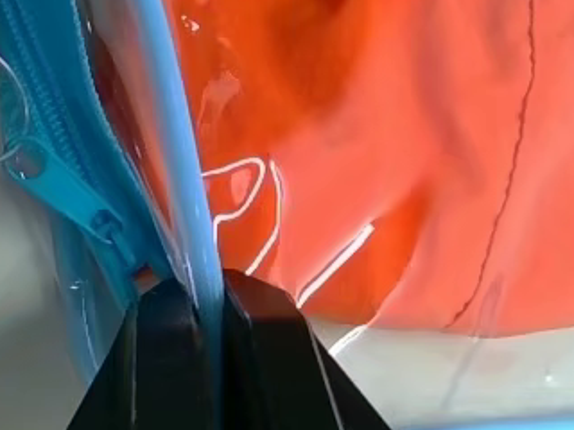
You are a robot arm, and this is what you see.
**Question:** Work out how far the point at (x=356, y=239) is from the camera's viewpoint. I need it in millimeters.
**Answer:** approximately 125 millimeters

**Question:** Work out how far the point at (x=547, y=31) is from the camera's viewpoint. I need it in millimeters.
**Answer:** approximately 165 millimeters

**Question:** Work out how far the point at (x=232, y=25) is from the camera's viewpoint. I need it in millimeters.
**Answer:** approximately 118 millimeters

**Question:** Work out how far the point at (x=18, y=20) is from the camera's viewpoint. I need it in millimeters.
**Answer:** approximately 99 millimeters

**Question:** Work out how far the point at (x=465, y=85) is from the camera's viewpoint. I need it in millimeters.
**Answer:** approximately 146 millimeters

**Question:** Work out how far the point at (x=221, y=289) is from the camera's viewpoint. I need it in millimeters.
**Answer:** approximately 84 millimeters

